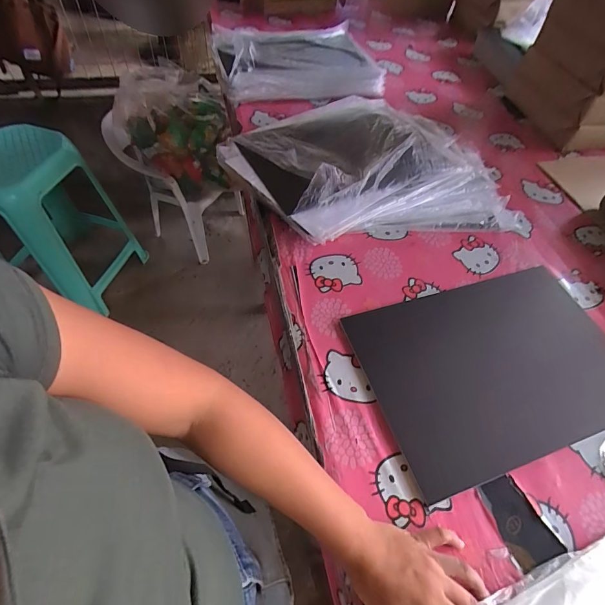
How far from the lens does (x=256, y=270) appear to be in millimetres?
1690

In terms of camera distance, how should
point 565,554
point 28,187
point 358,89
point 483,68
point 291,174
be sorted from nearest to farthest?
point 565,554
point 291,174
point 358,89
point 483,68
point 28,187

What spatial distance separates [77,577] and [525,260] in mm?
711

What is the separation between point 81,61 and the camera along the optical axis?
164.4 centimetres

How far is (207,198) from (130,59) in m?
0.98

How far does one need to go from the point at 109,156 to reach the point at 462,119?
1709 millimetres

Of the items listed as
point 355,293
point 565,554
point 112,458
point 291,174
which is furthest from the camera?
point 291,174

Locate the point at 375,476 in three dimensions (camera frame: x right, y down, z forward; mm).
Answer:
(84, 198, 421)

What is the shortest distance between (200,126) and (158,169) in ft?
0.72

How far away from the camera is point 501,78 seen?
40.33 inches

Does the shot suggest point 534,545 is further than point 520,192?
No

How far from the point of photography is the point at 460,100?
0.95 m

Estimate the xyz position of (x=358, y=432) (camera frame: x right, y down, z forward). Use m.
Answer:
(0.068, 0.158, 0.448)

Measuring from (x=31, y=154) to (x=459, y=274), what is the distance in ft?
4.61

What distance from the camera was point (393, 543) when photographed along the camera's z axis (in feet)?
1.15

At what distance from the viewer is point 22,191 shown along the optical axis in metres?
1.29

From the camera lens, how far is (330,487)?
0.34 m

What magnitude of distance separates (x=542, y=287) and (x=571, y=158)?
436 millimetres

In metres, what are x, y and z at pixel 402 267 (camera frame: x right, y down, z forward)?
(0.165, -0.058, 0.613)

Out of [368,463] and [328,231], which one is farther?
[328,231]

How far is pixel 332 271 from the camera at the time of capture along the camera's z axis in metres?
0.59

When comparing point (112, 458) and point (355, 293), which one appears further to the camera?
point (355, 293)

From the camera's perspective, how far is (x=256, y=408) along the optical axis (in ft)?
1.13
